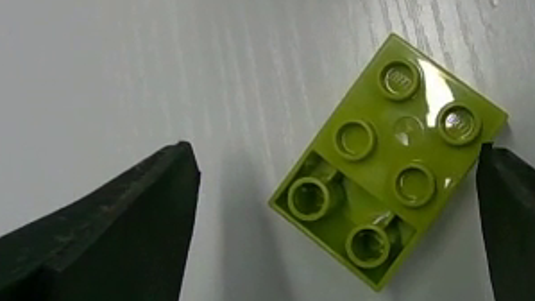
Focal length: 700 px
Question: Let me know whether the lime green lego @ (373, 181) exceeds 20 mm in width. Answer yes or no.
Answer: yes

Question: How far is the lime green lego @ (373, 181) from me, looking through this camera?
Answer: 0.156 m.

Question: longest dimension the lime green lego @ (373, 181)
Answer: It comes to about 0.048 m.

